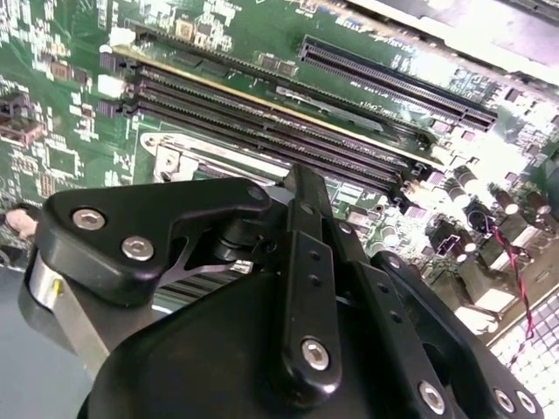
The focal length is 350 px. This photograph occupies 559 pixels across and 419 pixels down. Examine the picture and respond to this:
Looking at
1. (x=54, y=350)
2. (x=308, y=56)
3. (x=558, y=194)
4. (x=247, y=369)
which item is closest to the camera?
(x=247, y=369)

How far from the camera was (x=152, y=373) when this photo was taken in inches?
2.11

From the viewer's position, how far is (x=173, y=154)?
0.173 metres

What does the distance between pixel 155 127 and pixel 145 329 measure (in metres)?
0.132

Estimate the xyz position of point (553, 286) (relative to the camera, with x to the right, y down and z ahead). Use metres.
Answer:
(0.133, 0.038, 0.166)

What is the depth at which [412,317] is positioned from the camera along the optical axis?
4.05 inches

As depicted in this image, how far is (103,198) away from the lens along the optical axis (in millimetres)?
79

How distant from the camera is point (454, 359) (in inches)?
3.52

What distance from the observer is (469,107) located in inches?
5.75

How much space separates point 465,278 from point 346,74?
13.8 centimetres

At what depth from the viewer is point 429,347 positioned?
9.6 centimetres

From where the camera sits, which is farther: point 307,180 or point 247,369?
point 307,180

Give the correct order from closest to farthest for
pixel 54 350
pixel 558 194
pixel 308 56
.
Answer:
pixel 308 56
pixel 558 194
pixel 54 350

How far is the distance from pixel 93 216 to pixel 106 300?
18 millimetres

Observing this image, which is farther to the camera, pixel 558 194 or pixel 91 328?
pixel 558 194

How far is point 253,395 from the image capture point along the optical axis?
5.8 cm

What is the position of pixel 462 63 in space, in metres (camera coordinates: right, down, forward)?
(0.044, -0.034, 0.081)

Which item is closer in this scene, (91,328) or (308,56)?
(91,328)

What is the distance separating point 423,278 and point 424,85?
11.9 centimetres

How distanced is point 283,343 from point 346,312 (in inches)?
1.23

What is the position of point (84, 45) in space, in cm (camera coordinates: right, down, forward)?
(-8.6, -7.2, 15.2)

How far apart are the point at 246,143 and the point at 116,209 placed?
0.326 feet

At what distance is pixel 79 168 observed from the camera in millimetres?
189
